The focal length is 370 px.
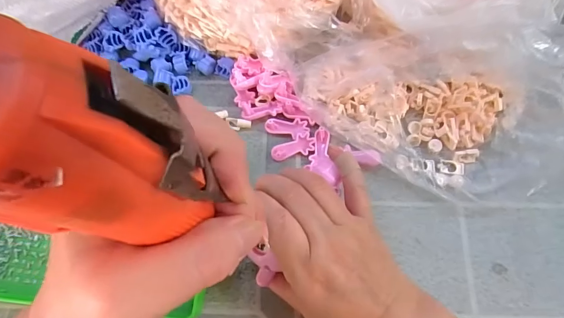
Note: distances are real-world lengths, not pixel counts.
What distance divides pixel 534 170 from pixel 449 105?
8.9 centimetres

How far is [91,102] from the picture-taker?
0.07 m

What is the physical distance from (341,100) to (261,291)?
0.18 metres

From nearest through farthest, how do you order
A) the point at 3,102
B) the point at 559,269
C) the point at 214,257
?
the point at 3,102 < the point at 214,257 < the point at 559,269

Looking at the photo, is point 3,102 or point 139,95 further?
point 139,95

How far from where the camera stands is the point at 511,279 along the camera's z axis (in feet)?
0.98

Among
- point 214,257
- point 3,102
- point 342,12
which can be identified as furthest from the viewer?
point 342,12

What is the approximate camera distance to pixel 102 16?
1.208 ft

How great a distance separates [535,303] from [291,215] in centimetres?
21.2

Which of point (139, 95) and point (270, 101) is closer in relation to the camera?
point (139, 95)

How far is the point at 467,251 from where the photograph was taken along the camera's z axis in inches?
12.09

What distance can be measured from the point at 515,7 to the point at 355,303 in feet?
0.89

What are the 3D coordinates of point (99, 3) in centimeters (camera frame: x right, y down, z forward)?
(-17.0, -14.5, 34.7)

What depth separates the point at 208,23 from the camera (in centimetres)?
34.1

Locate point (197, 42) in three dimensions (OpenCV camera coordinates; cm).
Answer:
(-8.1, -11.3, 35.8)

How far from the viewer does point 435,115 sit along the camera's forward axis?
1.117 feet

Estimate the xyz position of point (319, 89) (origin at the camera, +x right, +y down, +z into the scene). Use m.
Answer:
(0.035, -0.064, 0.346)

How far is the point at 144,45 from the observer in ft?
1.14

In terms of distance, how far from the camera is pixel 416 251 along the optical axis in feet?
1.01

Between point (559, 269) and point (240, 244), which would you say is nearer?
point (240, 244)

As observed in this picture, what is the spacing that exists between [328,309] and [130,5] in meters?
0.35

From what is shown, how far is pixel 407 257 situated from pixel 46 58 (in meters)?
0.30

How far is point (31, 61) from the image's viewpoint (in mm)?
61
